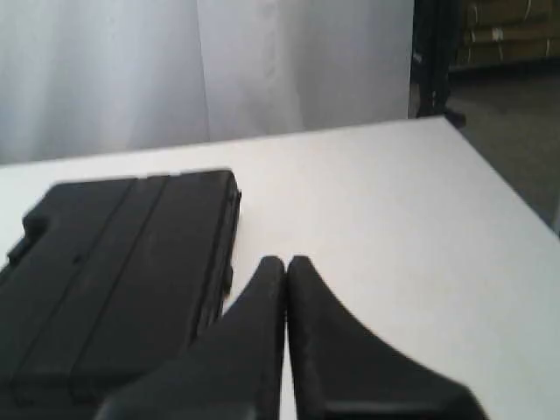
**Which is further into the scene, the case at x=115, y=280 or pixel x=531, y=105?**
pixel x=531, y=105

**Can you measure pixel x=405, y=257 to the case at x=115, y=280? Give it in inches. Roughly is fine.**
around 10 inches

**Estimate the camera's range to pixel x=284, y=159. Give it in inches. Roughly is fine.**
around 25 inches

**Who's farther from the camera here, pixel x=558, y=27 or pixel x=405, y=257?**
pixel x=558, y=27

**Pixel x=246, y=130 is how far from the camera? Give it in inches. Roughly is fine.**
around 34 inches

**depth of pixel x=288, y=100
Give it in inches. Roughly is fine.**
around 33 inches

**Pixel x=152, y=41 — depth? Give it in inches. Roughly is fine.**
around 31 inches

